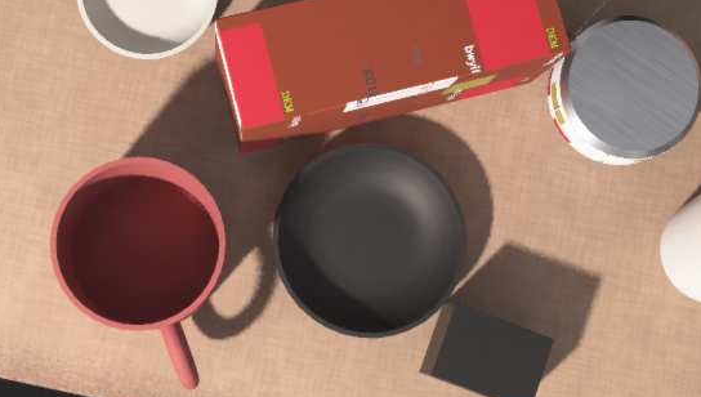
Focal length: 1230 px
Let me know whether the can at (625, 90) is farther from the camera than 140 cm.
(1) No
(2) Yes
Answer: 1
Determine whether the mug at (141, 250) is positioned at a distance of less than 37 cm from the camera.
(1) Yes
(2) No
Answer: 2
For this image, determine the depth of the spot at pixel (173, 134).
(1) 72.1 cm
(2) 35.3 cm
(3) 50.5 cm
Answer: 1
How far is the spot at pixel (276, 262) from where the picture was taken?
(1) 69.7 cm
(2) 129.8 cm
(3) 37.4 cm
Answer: 1
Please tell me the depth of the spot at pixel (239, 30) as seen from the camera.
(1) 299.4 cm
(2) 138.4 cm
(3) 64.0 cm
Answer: 3
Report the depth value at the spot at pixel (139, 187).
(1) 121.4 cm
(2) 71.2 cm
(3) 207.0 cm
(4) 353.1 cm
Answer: 2
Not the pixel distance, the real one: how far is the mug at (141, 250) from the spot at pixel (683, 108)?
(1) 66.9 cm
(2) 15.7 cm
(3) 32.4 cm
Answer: 3
